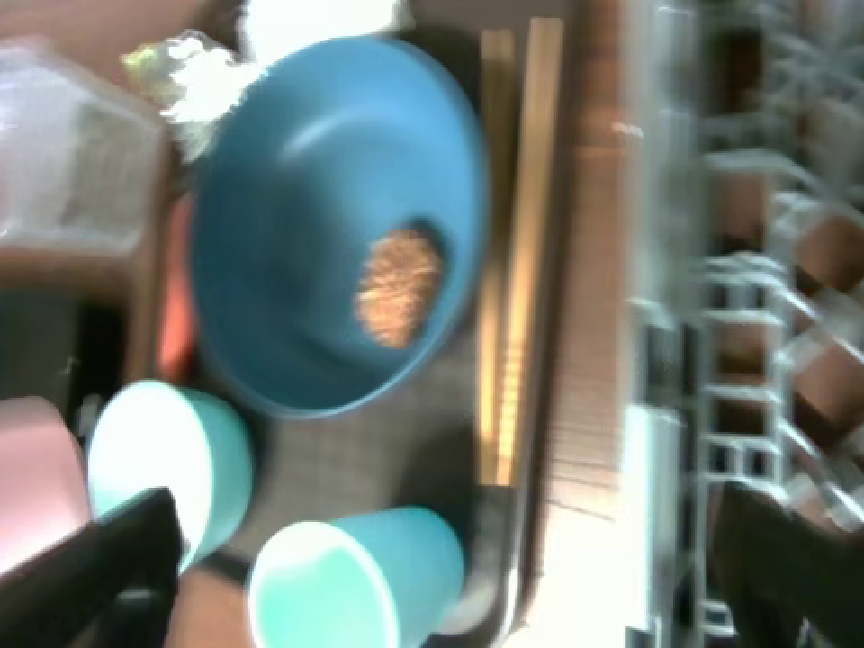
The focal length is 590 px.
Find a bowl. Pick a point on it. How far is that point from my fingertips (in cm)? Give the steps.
Where the fingertips would meet: pixel (450, 535), depth ≈ 9.5 cm
Bowl: pixel (342, 162), depth ≈ 35.8 cm
Forward = object depth - fingertip depth = 35.8 - 9.5 = 26.3 cm
Right of the fingertips ≈ -6.7 cm
Down from the fingertips ≈ -13.2 cm
Straight-line distance = √(forward² + right² + down²) = √(26.3² + (-6.7)² + (-13.2)²) = 30.2 cm
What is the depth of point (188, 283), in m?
0.354
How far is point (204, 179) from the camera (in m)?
0.355
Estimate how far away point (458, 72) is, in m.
0.331
